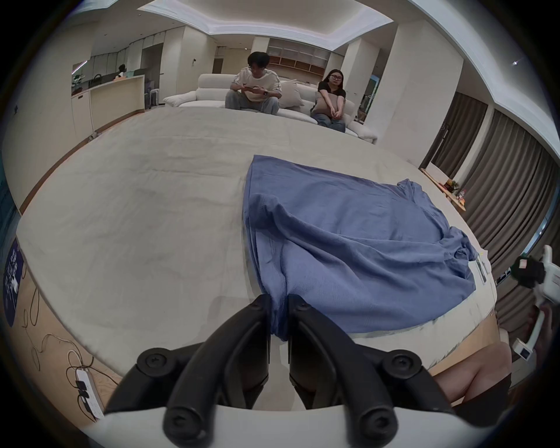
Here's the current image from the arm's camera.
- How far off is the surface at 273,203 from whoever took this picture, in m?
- 0.208 metres
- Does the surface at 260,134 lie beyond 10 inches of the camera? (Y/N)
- Y
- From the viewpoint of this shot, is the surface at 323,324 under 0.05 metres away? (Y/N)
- N
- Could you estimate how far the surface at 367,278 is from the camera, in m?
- 0.195 metres
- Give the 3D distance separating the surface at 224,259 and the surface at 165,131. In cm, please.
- 52.5 centimetres
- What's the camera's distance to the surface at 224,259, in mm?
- 181 millimetres
